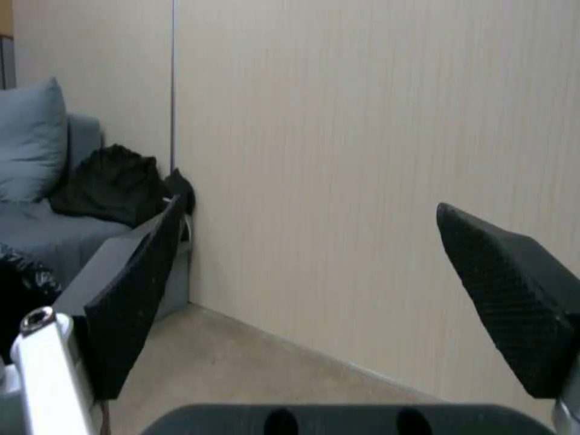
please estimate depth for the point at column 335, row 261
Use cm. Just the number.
88.3
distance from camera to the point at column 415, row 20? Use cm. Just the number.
73.4
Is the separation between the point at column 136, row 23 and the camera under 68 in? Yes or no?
yes
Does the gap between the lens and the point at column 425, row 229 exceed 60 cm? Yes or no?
yes
